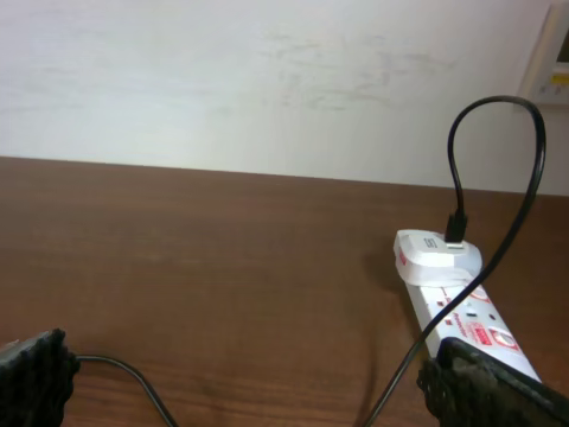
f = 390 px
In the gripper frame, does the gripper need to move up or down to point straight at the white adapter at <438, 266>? down
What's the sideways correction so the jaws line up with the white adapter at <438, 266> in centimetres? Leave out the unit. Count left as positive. -16.2
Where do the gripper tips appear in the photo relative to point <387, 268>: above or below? Below.
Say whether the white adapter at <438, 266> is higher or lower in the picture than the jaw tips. Higher.
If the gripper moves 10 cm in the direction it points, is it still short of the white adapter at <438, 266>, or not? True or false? True.
